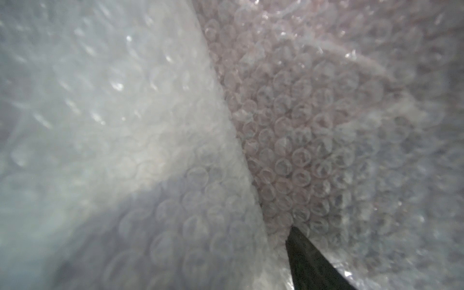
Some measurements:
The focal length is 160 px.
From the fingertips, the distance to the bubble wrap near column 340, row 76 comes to 4 inches.
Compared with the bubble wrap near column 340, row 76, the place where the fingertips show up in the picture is lower.
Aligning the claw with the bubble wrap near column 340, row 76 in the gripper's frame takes 2 inches to the right and 3 inches up.
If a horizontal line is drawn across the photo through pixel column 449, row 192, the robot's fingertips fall below it.
